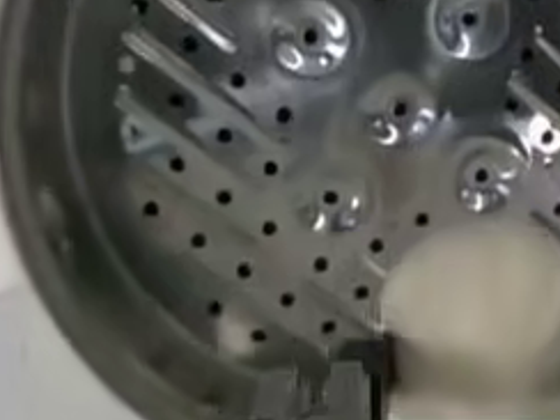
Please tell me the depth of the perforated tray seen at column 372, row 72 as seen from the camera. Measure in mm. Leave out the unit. 336
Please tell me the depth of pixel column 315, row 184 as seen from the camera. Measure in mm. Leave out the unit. 349
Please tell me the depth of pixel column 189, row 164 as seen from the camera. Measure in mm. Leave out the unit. 347
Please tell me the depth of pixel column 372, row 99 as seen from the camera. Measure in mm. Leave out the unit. 339
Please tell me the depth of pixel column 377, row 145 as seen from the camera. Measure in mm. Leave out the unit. 345
